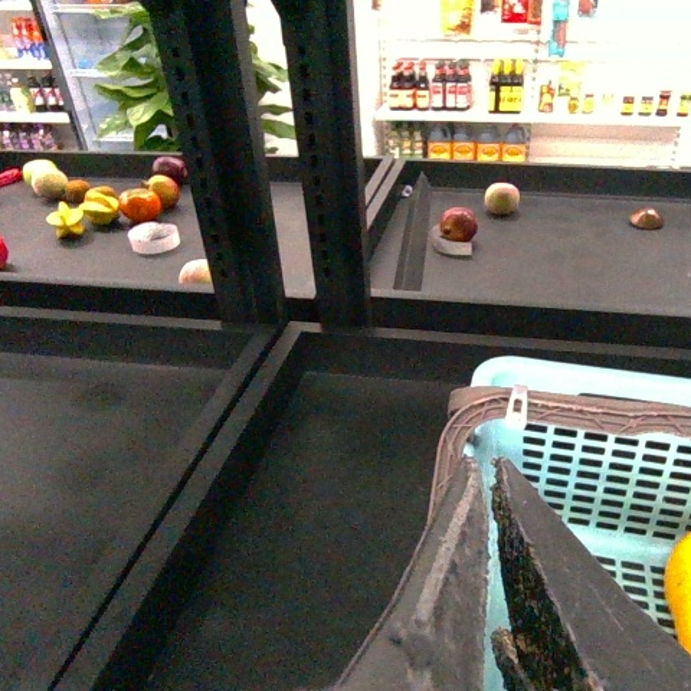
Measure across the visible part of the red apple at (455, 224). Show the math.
Actual size ≈ 7.8 cm
Edges: (439, 224), (477, 224)
Size in the image = 477 − 439 = 38 px
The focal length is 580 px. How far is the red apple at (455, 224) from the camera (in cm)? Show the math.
Depth = focal length × actual size / size in the image = 580 × 7.8 / 38 = 119.1 cm
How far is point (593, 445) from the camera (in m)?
0.52
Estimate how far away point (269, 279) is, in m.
0.81
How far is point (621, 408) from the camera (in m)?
0.30
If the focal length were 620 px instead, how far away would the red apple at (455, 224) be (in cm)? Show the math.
Depth = focal length × actual size / size in the image = 620 × 7.8 / 38 = 127.3 cm
